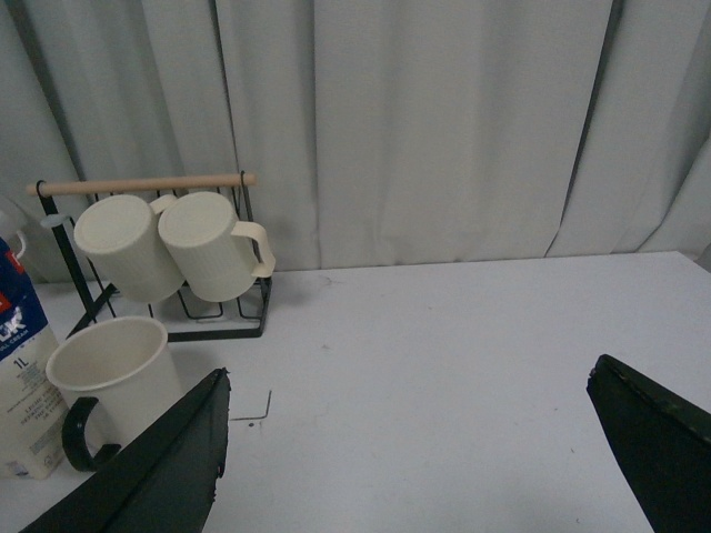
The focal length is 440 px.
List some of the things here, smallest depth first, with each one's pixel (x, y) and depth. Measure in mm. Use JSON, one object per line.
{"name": "milk carton", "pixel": [32, 411], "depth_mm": 348}
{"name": "white mug", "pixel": [119, 233], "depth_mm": 417}
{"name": "white mug", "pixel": [117, 378], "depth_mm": 417}
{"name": "white mug", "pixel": [220, 257], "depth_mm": 436}
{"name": "gray curtain", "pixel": [372, 132], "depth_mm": 524}
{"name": "black dish rack", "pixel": [250, 320], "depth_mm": 544}

